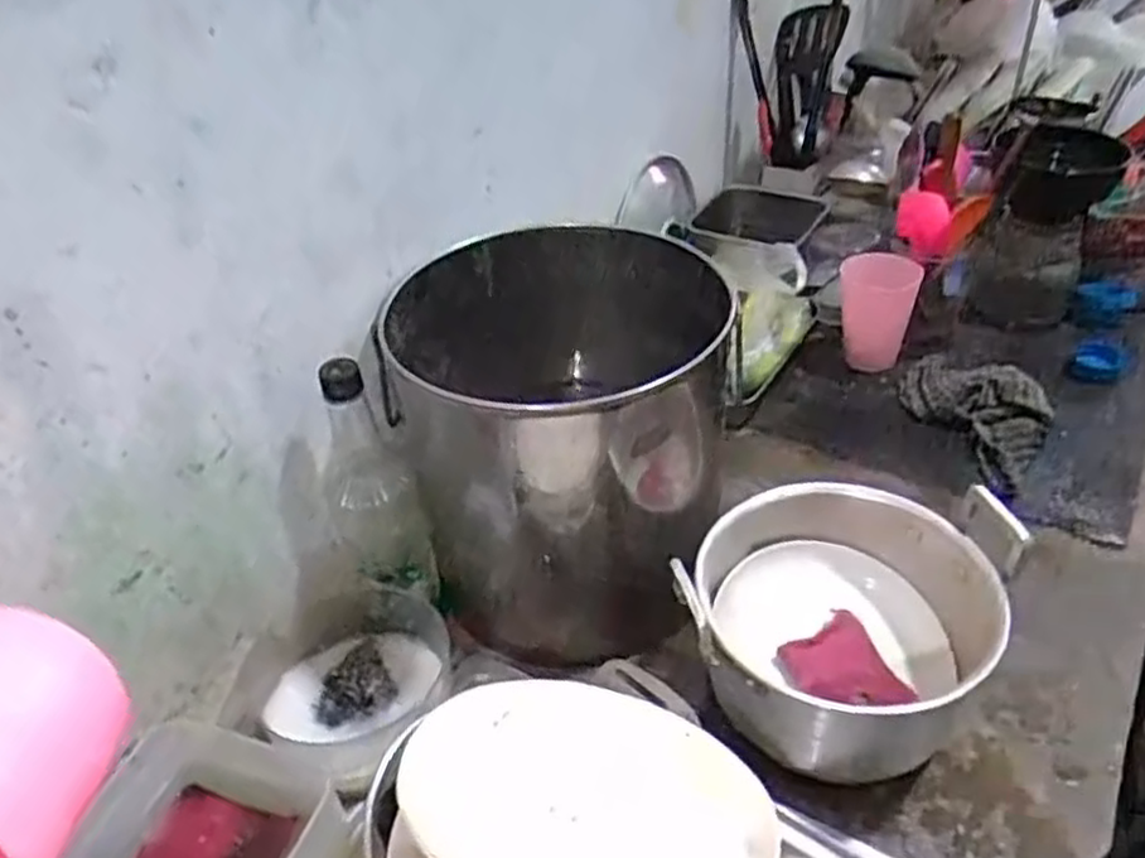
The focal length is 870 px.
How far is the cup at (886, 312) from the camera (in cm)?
100.2
